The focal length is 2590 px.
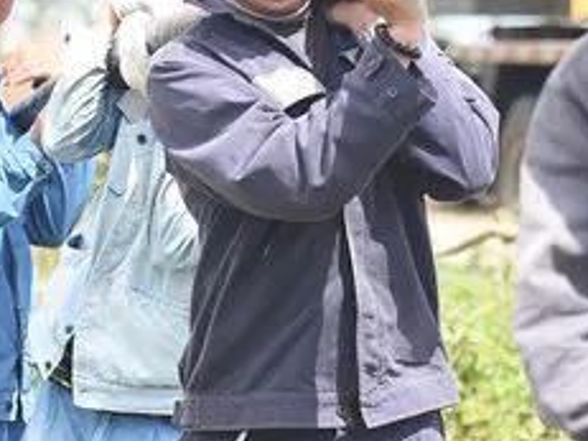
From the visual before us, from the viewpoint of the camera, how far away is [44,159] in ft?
19.4

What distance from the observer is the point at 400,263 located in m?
4.57

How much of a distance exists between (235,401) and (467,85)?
71 cm

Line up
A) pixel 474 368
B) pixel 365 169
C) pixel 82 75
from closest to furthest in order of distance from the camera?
1. pixel 365 169
2. pixel 82 75
3. pixel 474 368

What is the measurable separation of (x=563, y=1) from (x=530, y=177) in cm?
1489

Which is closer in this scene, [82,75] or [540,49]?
[82,75]

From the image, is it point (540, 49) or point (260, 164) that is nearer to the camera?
point (260, 164)

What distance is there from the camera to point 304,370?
176 inches

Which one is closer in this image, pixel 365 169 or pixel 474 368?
pixel 365 169

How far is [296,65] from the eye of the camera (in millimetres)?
4558

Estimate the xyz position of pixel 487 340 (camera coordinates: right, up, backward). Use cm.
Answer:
(61, -37, -811)

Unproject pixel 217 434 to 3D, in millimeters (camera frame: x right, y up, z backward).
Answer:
(-133, -374, -4562)

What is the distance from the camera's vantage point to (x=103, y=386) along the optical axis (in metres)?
5.41

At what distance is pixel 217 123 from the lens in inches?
174

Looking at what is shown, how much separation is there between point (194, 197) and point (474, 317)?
3.83 metres

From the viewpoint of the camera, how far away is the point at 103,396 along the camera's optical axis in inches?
213

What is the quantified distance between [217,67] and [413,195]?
1.40 feet

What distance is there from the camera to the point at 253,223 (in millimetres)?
4520

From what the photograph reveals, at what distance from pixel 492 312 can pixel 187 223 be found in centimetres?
326

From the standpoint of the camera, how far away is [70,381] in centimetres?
556

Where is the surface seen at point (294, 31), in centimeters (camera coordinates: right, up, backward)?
(0, 33, -460)

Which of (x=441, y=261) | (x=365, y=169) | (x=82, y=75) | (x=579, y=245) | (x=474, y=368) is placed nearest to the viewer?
(x=579, y=245)

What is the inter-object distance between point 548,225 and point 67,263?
257cm
